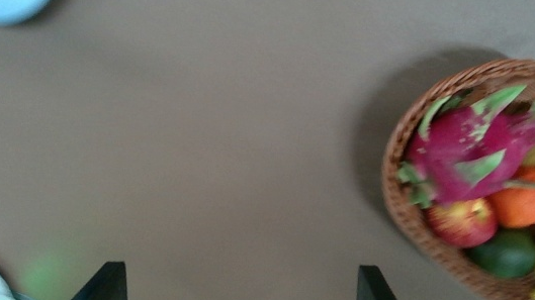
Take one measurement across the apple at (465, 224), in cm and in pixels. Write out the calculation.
Actual size ~ 7.5 cm
Edge pixels: (432, 229), (496, 220)
Size in the image = sqrt((496 - 432)**2 + (229 - 220)**2) = 65 px
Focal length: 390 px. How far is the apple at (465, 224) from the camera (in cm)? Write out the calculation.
Depth = focal length * actual size / size in the image = 390 * 7.5 / 65 = 45.0 cm
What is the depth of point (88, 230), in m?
0.566
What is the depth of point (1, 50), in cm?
48.4
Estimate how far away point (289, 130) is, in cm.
49.8
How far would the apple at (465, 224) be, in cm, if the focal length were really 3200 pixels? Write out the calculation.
Depth = focal length * actual size / size in the image = 3200 * 7.5 / 65 = 369.2 cm
